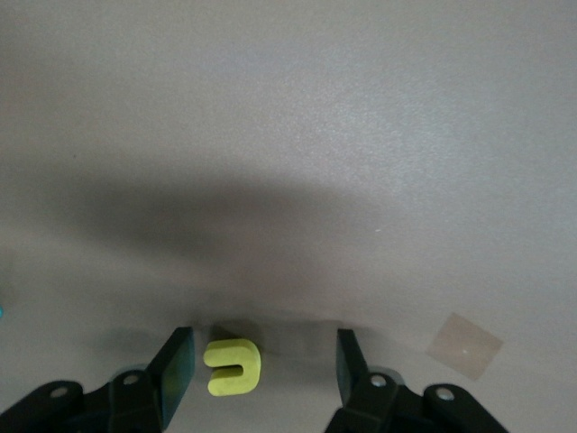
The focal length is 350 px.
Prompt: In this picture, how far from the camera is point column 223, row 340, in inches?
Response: Close to 6.3 in.

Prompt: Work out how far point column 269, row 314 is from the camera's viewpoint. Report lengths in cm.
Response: Point column 269, row 314 sits about 16.1 cm away.

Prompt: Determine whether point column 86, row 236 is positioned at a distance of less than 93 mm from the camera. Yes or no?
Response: no

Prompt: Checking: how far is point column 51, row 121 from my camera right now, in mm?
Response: Point column 51, row 121 sits about 149 mm away.

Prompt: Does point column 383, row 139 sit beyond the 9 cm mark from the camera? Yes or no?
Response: yes

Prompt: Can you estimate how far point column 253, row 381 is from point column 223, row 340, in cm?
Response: ~2.3 cm

